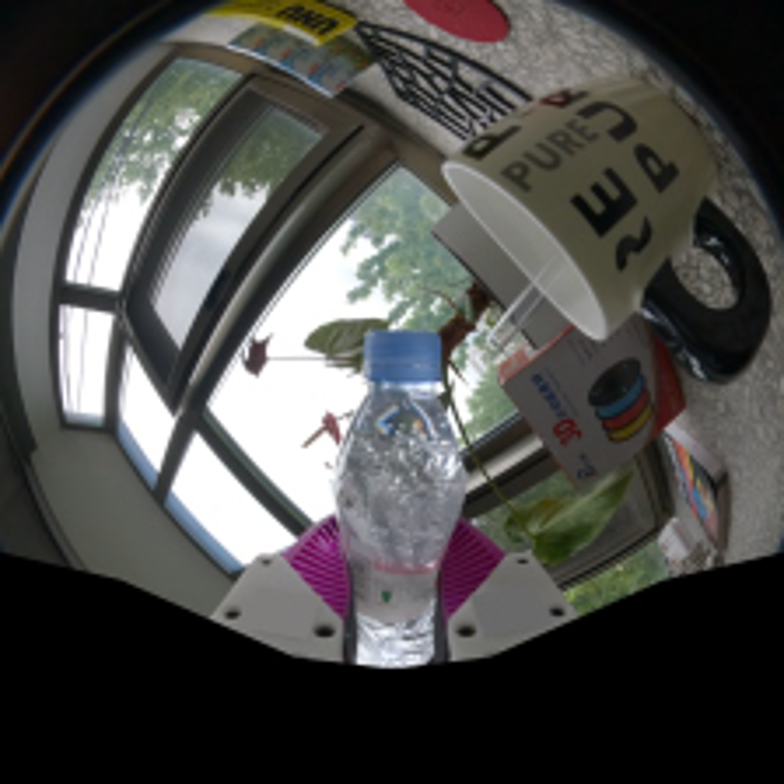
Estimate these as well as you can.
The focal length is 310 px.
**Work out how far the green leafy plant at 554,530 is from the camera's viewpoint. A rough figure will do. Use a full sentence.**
In camera coordinates, the green leafy plant at 554,530 has a depth of 0.36 m.

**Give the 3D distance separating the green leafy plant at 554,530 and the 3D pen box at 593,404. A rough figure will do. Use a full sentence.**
The real-world distance between the green leafy plant at 554,530 and the 3D pen box at 593,404 is approximately 0.19 m.

